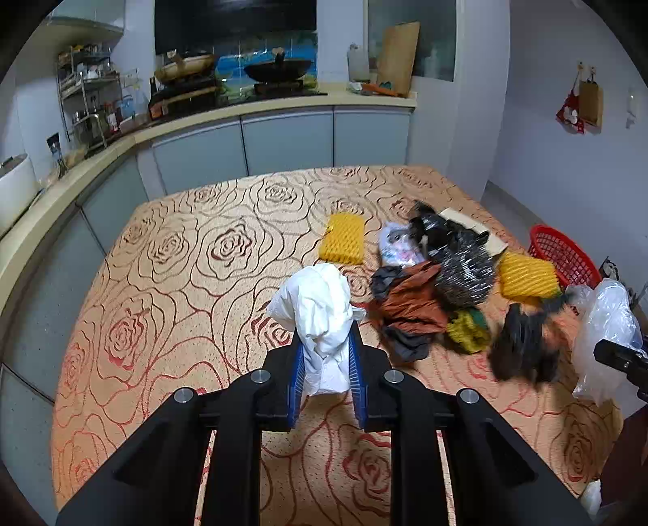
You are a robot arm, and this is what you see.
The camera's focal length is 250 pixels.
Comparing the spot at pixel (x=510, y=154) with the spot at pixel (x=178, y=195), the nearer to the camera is the spot at pixel (x=178, y=195).
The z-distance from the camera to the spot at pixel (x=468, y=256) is 6.6 inches.
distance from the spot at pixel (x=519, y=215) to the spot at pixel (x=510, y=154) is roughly 22.3 inches
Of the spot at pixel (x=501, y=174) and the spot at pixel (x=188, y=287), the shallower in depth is the spot at pixel (x=188, y=287).
